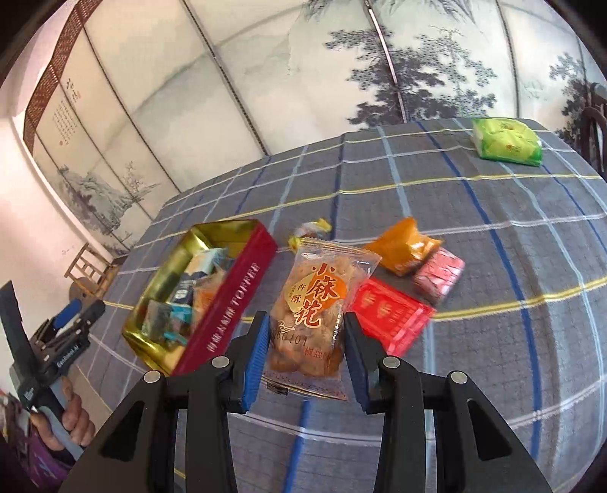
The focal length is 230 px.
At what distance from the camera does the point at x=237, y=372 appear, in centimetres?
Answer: 7.3
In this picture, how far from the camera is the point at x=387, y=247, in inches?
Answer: 8.5
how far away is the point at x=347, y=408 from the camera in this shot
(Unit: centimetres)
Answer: 16.3
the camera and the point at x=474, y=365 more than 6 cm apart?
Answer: yes
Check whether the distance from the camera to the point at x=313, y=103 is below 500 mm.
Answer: no
